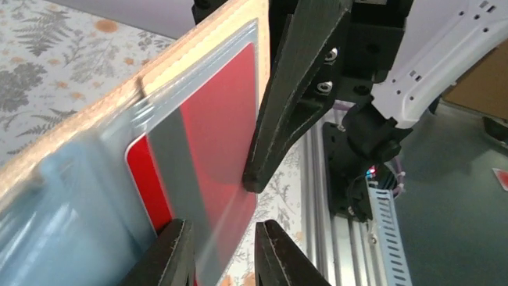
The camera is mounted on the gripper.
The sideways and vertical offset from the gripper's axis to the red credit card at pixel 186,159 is 0.011 meters left and 0.023 meters up.
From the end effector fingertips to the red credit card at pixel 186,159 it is 0.026 meters.
